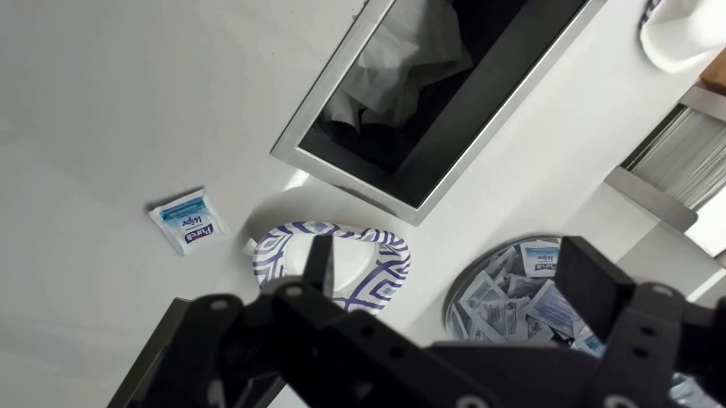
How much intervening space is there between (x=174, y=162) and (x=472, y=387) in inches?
12.94

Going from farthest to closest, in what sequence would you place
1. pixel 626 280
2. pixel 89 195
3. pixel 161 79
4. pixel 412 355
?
pixel 89 195 → pixel 161 79 → pixel 626 280 → pixel 412 355

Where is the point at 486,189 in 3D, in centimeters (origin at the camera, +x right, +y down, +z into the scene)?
(13.5, -1.8, 46.8)

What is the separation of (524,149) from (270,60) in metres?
0.28

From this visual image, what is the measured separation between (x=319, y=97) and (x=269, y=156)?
0.07m

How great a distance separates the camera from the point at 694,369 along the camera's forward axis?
0.377 ft

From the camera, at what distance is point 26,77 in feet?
0.91

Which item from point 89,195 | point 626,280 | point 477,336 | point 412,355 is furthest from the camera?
point 477,336

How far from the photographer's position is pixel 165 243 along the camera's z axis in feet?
1.25

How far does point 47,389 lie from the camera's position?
1.440ft

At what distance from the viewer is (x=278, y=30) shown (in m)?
0.31

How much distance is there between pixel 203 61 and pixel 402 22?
0.863 ft

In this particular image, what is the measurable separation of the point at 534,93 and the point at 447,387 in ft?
1.32

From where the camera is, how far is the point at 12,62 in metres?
0.27

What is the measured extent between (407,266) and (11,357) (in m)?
0.40

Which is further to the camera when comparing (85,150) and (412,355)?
(85,150)

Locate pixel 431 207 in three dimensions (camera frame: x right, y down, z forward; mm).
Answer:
(71, 2, 452)

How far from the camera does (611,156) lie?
1.634 ft

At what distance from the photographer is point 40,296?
0.37 m

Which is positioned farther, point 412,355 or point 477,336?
point 477,336

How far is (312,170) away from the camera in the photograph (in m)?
0.38

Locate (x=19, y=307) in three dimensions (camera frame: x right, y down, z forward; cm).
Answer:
(-31.2, 9.2, 37.5)

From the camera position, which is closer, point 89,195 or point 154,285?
point 89,195
